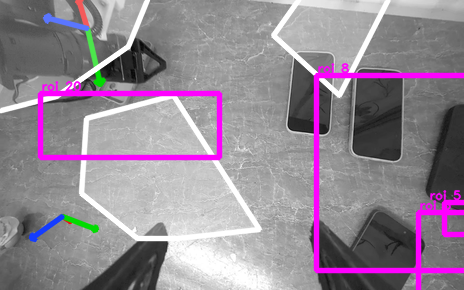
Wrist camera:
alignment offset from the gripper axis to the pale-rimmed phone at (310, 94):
Right 13.4 cm, up 2.1 cm.
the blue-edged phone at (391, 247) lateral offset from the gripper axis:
Right 22.6 cm.
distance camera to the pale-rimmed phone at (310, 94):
29.7 cm.
